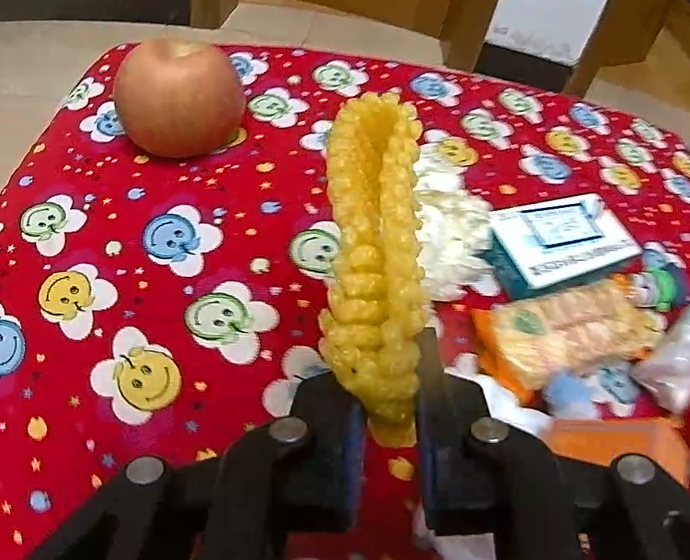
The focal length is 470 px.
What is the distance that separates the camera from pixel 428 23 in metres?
1.49

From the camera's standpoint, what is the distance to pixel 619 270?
24.6 centimetres

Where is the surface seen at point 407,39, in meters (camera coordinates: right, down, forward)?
(0.208, -0.844, 1.499)

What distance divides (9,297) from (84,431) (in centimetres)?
7.5

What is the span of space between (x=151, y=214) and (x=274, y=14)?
61.59 inches

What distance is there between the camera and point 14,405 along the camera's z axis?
0.16 m

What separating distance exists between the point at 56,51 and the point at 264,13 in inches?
29.97

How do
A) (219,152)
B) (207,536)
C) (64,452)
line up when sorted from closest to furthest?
(207,536) → (64,452) → (219,152)

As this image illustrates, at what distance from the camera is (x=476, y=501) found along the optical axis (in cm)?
6.7

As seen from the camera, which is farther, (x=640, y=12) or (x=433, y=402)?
(x=640, y=12)

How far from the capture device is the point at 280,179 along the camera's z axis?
0.824ft

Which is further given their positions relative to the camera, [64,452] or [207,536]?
[64,452]

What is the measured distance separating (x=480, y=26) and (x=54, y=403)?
1.53 meters

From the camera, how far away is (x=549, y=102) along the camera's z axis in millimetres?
352

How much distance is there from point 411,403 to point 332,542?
0.10 m

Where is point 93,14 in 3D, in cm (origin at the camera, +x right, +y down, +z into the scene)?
(-93.6, -89.9, 131.6)

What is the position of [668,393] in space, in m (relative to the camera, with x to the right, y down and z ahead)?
(0.156, 0.062, 0.189)

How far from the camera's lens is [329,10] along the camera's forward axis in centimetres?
155.1

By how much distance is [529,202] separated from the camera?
27.1 cm

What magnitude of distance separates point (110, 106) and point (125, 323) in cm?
16.5

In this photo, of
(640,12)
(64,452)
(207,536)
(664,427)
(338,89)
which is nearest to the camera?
(207,536)

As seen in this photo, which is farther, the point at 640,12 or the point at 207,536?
the point at 640,12

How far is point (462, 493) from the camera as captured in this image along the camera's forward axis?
0.07 m
